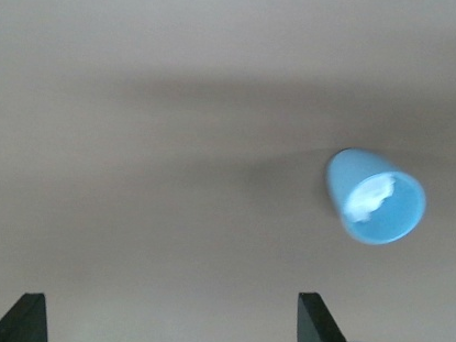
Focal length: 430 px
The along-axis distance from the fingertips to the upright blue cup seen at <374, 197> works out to 33 centimeters.
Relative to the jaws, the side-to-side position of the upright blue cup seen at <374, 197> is 21 centimeters to the right.
